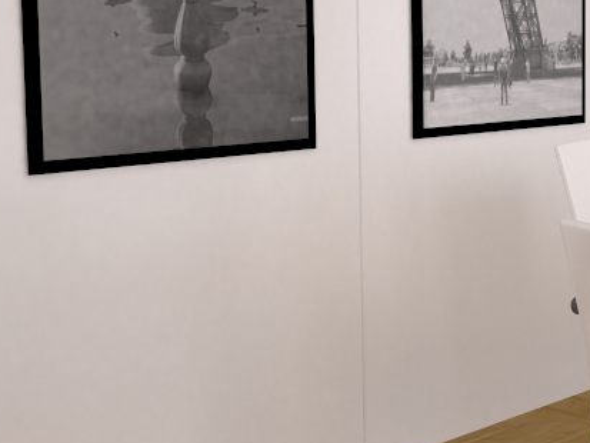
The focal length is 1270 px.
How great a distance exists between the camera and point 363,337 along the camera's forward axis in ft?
11.1

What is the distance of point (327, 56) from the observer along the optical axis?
321 cm

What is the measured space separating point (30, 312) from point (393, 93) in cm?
115

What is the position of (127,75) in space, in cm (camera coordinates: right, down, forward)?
(-36, -32, 281)

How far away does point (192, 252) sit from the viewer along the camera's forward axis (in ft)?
9.83

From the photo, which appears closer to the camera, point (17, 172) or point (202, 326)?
point (17, 172)

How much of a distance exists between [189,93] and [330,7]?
50 cm

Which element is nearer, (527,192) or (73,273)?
(73,273)

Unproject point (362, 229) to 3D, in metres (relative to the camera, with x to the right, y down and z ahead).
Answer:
(0.18, 0.02, 3.35)

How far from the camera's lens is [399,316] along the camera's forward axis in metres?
3.47

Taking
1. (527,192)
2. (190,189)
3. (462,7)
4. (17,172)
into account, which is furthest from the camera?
(527,192)

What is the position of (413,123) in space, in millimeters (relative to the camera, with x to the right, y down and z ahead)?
(322, -266, 3428)

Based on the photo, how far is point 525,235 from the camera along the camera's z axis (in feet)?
12.5

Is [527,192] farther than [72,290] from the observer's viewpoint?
Yes

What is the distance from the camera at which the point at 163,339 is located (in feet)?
9.74

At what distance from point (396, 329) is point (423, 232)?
0.91ft

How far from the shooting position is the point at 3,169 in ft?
8.75

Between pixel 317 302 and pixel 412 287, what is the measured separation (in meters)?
0.35

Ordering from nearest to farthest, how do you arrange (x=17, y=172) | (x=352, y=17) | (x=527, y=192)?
1. (x=17, y=172)
2. (x=352, y=17)
3. (x=527, y=192)

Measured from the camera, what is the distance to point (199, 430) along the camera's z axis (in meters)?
3.06

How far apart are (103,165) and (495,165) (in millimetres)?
1322

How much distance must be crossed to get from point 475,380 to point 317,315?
676mm

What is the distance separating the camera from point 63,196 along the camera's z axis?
109 inches
